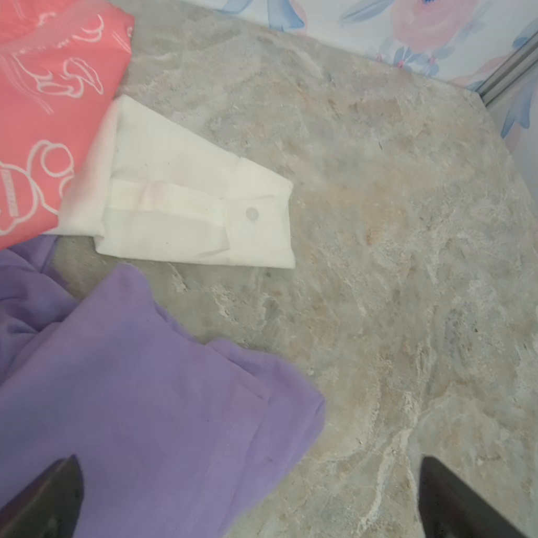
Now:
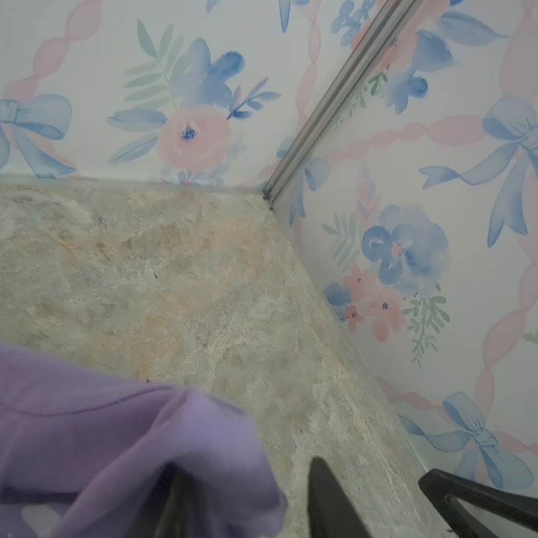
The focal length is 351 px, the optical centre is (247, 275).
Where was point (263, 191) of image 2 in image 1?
[477, 91]
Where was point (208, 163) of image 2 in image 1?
[433, 41]
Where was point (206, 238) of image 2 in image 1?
[425, 123]
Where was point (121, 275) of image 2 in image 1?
[350, 135]
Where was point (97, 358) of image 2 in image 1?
[335, 205]
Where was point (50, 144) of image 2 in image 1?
out of view
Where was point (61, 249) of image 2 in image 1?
[299, 96]
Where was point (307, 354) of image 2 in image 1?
[529, 272]
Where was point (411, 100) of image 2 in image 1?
out of view
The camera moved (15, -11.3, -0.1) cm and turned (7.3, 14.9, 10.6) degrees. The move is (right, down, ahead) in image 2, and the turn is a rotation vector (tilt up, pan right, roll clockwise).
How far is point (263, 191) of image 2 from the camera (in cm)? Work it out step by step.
Match in image 1: (477, 91)
Lens distortion: small, but non-square pixels can throw off triangulation
Estimated depth ~ 80.1 cm
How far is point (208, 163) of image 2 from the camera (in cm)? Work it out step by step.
Match in image 1: (433, 41)
Lens distortion: small, but non-square pixels can throw off triangulation
Estimated depth ~ 65.6 cm
